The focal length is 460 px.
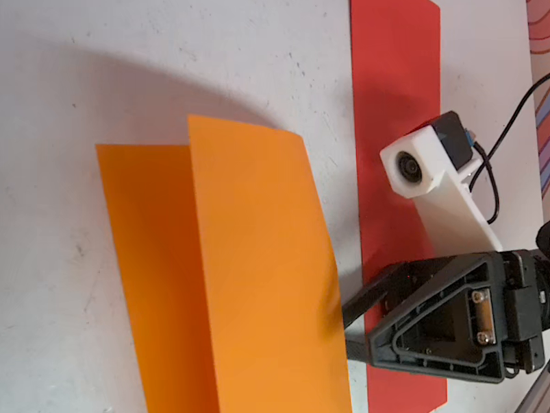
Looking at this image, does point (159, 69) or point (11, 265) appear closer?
point (11, 265)

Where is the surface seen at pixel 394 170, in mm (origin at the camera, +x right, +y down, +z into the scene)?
(73, -20, 270)

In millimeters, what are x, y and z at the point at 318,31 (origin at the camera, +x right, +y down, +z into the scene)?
(28, -92, 273)

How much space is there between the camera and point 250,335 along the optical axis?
0.577 feet

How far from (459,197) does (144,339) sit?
6.79 inches

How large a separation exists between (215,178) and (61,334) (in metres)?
0.069

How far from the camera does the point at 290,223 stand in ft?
0.648

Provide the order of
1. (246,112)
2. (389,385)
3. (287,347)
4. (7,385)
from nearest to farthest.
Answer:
(7,385) < (287,347) < (246,112) < (389,385)

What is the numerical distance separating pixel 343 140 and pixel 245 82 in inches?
2.88

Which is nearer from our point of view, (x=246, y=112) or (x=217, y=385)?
(x=217, y=385)

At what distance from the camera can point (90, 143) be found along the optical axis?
7.20 inches

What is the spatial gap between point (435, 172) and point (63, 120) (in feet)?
0.564

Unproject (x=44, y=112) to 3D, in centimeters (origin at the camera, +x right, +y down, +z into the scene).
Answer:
(-7.0, -2.7, 17.5)

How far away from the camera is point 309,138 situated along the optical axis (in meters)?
0.260

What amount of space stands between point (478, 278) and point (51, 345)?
7.35 inches

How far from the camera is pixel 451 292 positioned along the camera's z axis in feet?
0.724

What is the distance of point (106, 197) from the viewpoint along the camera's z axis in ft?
0.605

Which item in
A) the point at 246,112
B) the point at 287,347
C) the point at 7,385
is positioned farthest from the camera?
the point at 246,112

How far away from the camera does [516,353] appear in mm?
228

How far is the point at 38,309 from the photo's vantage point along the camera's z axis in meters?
0.166

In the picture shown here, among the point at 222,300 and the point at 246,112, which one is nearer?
the point at 222,300

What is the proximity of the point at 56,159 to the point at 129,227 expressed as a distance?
0.097ft

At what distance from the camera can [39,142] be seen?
0.173 metres
